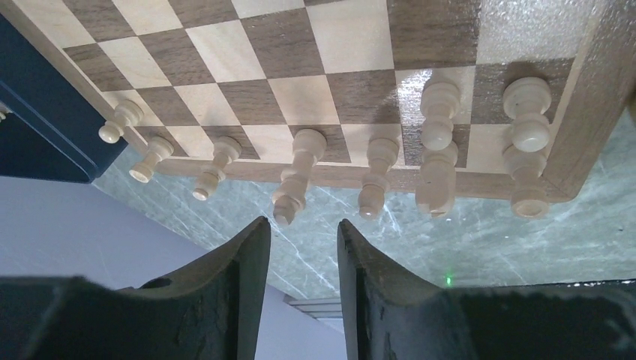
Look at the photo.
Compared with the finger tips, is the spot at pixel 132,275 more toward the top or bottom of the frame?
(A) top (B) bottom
(B)
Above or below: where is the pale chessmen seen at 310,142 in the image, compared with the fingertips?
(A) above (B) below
(A)
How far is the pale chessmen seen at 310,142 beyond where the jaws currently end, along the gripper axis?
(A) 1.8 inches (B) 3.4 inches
(A)
